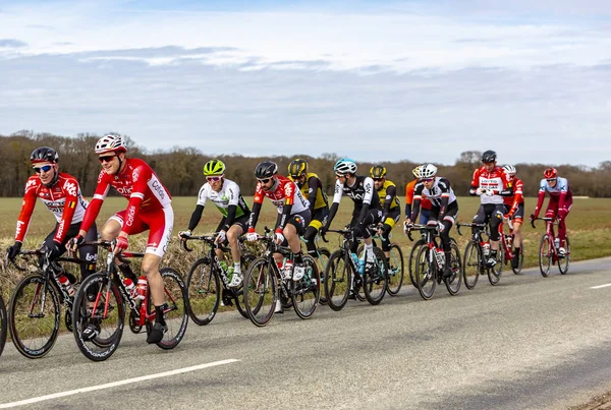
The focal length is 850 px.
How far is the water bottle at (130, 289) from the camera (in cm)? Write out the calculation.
Opposite edges: (128, 277), (133, 298)
Real span ≈ 22.5 cm
Apparent span = √((133 - 128)² + (298 - 277)²) = 22 px
Distance = focal length × real span / apparent span = 850 × 22.5 / 22 = 869.3 cm
